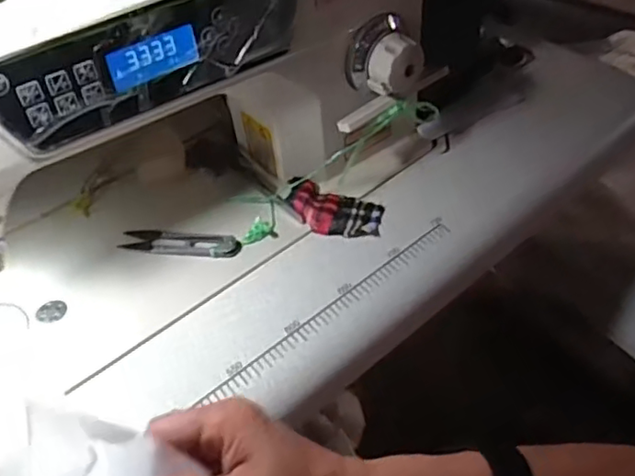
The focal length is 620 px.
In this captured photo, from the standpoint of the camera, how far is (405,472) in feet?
1.082

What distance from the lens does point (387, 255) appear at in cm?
46.9

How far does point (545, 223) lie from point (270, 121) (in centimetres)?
34.2

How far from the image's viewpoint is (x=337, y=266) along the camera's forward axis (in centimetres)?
46.8

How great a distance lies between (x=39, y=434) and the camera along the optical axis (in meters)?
0.382

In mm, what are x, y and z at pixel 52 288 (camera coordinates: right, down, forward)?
(-204, 38, 481)

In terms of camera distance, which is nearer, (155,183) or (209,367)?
(209,367)

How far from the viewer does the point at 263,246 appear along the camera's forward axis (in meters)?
0.487

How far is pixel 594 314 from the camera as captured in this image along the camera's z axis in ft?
2.105

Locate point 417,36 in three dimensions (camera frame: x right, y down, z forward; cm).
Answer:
(8.0, -16.2, 48.6)

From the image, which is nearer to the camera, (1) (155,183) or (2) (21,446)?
(2) (21,446)

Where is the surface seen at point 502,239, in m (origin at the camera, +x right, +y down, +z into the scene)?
(0.140, 0.001, 0.466)

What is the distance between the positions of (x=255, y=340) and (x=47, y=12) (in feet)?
0.784

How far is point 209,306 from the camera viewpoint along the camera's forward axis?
452 mm

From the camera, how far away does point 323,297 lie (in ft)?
1.478

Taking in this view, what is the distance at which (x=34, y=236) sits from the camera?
0.509m

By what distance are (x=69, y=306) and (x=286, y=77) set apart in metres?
0.236

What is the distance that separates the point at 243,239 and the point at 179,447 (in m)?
0.206

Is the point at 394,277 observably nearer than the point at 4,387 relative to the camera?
No

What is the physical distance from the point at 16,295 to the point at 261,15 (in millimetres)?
279

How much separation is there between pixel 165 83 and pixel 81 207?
0.195 metres

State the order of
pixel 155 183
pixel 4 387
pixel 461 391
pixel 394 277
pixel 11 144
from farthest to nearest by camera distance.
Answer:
pixel 461 391, pixel 155 183, pixel 394 277, pixel 4 387, pixel 11 144

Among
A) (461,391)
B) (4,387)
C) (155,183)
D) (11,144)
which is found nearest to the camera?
(11,144)
